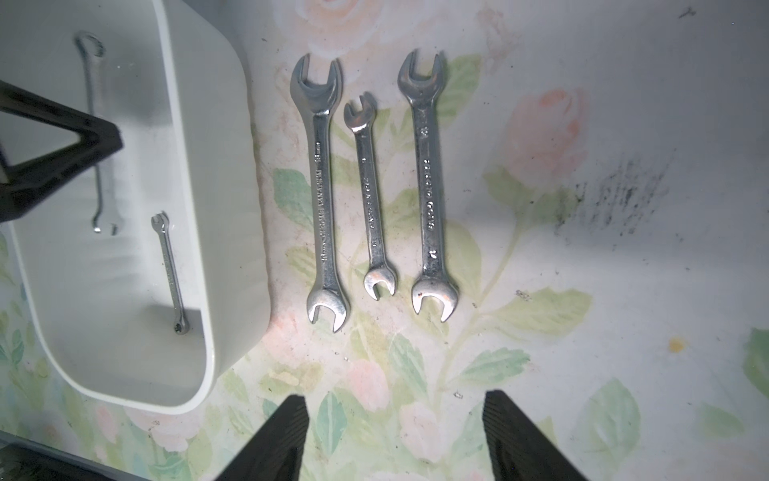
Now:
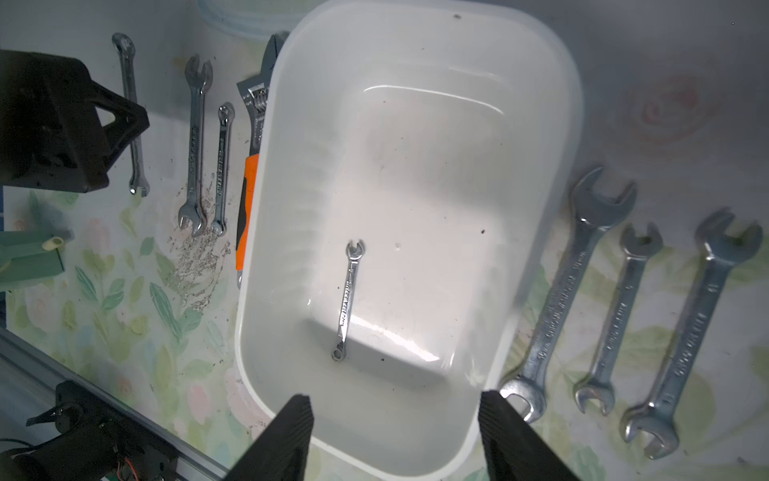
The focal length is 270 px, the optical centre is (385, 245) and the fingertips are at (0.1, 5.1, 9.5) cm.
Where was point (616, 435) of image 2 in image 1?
[414, 312]
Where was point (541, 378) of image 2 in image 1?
[334, 281]
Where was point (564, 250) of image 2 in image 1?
[308, 149]
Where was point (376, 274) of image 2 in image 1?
[185, 237]
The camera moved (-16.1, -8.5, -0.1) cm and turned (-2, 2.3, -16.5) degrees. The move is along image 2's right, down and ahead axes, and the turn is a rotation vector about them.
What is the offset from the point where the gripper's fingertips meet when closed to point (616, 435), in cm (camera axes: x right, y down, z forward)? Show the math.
Same point in image 1: (414, 312)
Lens distortion: small
With the camera's turn undone = (414, 312) rotated by (2, -2.3, 16.5) degrees = (384, 306)
Parallax in x = 384 - 616 = -232 px
Pixels from centre = 384 - 385 = -1 px
Depth = (focal length × move right - pixels from centre × move ahead) / parallax = (270 × (-16.1) - (-1) × (-0.1)) / (-232) = (-4347 - 0.1) / (-232) = -4347.1 / (-232) = 18.7 cm
Right of the camera ≈ 16.0 cm
Down from the camera ≈ 12.3 cm
Offset = (right, down, depth) - fingertips = (16.0, 12.3, 18.7) - (0.1, 5.1, 9.5) = (15.9, 7.2, 9.2) cm
Between the fingers? no
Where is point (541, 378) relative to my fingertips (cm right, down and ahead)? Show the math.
Same point in image 1: (334, 281)
Lens distortion: small
With the camera's turn undone = (334, 281) rotated by (2, -2.3, 16.5) degrees = (316, 254)
Parallax in x = 316 - 541 = -225 px
Pixels from centre = 316 - 385 = -69 px
Depth = (focal length × move right - pixels from centre × move ahead) / parallax = (270 × (-16.1) - (-69) × (-0.1)) / (-225) = (-4347 - 6.9) / (-225) = -4353.9 / (-225) = 19.4 cm
Right of the camera ≈ 11.2 cm
Down from the camera ≈ 8.9 cm
Offset = (right, down, depth) - fingertips = (11.2, 8.9, 19.4) - (0.1, 5.1, 9.5) = (11.1, 3.8, 9.9) cm
Between the fingers? no
